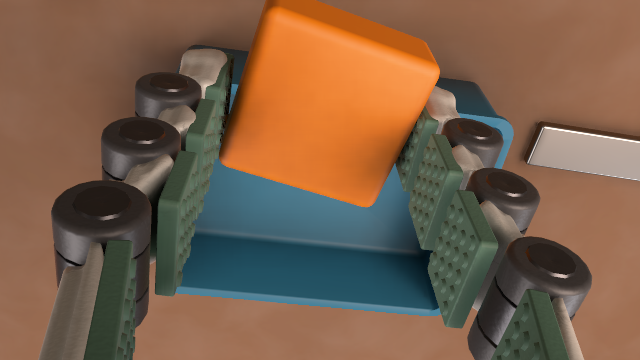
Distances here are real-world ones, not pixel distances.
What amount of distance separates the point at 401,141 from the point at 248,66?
0.141 feet

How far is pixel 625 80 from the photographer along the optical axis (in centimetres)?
35.6

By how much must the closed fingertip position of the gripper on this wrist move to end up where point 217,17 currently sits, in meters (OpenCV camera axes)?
(-0.058, -0.081, 0.179)

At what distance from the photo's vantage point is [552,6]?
33.0 centimetres

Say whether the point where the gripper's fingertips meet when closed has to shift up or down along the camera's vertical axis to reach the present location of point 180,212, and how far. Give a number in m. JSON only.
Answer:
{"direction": "down", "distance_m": 0.017}

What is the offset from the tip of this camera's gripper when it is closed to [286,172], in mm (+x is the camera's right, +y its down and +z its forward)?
(-8, 10, 3)

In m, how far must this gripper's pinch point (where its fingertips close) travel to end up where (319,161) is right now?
0.007

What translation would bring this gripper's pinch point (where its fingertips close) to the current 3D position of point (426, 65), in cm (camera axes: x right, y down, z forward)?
(2.6, -1.6, -1.2)

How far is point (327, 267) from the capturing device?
1.294 ft

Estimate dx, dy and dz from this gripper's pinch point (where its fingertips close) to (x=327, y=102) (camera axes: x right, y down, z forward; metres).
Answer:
(0.003, -0.007, -0.008)

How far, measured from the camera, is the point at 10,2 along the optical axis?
12.64 inches

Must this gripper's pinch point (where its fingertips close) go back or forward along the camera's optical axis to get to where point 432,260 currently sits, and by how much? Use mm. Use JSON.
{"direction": "back", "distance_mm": 26}

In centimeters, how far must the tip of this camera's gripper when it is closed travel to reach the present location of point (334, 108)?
1.0

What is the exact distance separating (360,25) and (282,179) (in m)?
0.04

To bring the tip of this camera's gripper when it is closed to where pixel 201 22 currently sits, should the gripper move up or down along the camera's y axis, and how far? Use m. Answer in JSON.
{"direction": "up", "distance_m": 0.079}

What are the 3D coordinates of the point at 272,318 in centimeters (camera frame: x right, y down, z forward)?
(-3.8, 11.1, 45.9)

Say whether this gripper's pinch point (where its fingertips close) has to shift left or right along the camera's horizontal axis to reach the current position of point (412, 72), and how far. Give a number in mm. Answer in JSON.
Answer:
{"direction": "right", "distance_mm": 23}

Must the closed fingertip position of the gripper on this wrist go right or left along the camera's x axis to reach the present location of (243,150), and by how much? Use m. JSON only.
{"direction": "left", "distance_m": 0.019}

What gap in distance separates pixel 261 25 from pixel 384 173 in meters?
0.05

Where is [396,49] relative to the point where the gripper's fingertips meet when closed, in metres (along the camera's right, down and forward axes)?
(0.019, -0.019, -0.012)
